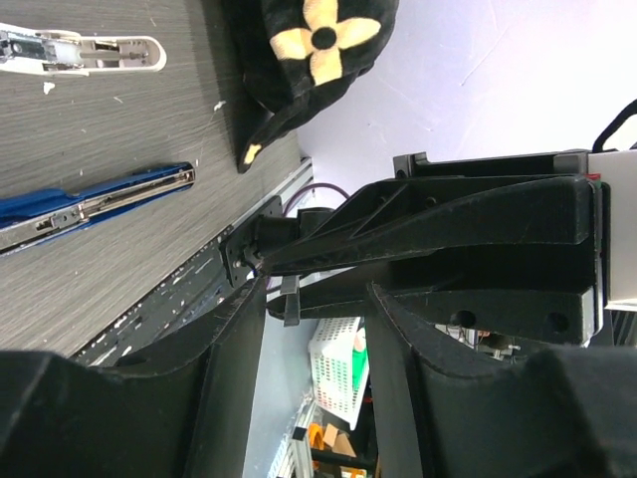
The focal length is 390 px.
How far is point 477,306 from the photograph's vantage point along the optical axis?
6.04 inches

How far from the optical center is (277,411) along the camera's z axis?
2.399ft

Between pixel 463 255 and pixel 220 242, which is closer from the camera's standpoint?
pixel 463 255

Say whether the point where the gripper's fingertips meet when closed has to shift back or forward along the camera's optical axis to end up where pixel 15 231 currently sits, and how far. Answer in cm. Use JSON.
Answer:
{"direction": "forward", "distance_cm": 8.0}

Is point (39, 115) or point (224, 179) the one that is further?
point (224, 179)

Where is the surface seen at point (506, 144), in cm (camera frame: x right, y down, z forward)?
(35.7, -18.2, 73.9)

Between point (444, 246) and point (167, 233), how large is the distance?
329 millimetres

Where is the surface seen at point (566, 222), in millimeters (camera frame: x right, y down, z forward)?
(84, -6, 131)

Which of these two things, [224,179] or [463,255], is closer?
[463,255]

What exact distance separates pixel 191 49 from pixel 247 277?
0.306 meters

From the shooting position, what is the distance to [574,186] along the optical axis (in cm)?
12.8

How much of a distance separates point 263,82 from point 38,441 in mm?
516

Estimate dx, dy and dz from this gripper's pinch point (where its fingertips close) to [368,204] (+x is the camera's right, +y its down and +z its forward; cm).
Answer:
(2.8, -3.5, 4.9)

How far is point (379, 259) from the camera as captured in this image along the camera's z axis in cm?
15.6

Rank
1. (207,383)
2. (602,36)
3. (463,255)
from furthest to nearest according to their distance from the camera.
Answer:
1. (602,36)
2. (463,255)
3. (207,383)

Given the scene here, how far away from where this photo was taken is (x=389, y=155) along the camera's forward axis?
808 mm

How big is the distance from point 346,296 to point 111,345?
0.886 ft

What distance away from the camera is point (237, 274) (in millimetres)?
544

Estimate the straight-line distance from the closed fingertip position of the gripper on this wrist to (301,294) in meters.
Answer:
0.022

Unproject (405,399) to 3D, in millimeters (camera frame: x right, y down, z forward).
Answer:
(16, 29, 71)

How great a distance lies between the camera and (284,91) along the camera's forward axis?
473 mm

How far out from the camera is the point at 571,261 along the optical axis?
0.145 meters

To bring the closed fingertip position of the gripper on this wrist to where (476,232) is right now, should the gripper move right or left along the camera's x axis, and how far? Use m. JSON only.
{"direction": "right", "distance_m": 0.061}

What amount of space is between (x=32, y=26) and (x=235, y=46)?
0.960 feet

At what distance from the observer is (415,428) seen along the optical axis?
0.065 meters

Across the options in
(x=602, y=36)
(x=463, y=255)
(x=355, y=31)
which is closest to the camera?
(x=463, y=255)

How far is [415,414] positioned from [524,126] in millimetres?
783
